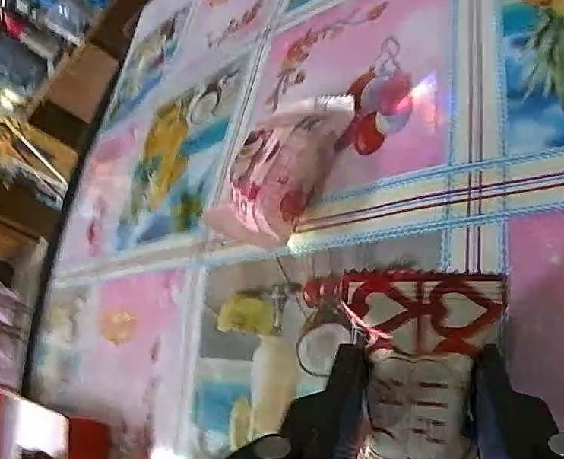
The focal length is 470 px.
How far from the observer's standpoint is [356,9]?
0.760 ft

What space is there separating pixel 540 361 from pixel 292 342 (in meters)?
0.09

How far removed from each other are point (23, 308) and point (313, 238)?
12.477 feet

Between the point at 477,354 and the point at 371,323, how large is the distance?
0.03 metres

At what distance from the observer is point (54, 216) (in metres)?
3.74

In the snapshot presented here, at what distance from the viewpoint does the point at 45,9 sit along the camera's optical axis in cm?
145.3

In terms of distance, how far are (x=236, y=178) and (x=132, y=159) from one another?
216 mm

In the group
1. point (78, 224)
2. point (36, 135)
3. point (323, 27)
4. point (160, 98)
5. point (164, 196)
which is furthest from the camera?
point (36, 135)

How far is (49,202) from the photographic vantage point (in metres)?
3.76

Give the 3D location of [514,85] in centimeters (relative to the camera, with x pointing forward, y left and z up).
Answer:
(14.3, -7.9, 5.2)

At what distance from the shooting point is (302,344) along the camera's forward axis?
16.9 centimetres

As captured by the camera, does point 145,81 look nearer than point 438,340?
No

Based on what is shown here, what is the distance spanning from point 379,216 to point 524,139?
5.7 cm

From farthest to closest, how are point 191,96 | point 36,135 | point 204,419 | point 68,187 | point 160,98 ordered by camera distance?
point 36,135, point 68,187, point 160,98, point 191,96, point 204,419

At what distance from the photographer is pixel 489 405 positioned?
3.42 inches

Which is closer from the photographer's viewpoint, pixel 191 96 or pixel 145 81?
pixel 191 96

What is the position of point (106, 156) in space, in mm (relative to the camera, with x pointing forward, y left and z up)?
(441, 178, 71)

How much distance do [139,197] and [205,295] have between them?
0.14m

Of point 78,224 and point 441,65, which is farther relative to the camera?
point 78,224

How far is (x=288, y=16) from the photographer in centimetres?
28.5

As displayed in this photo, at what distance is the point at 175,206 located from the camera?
0.931 ft

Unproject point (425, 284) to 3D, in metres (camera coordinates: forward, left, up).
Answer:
(0.109, -0.034, -0.013)

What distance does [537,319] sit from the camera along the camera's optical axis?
111 millimetres
